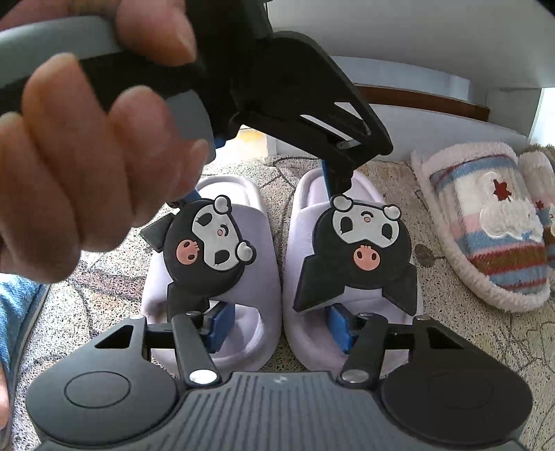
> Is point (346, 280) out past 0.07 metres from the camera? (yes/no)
yes
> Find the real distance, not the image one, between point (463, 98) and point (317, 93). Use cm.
I get 51.6 centimetres.
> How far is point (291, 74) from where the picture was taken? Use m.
It's 0.101 metres away.
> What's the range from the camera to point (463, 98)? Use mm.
Around 393 millimetres.
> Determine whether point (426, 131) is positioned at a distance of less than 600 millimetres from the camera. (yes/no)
yes
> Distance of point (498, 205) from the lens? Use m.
0.178 metres or so.
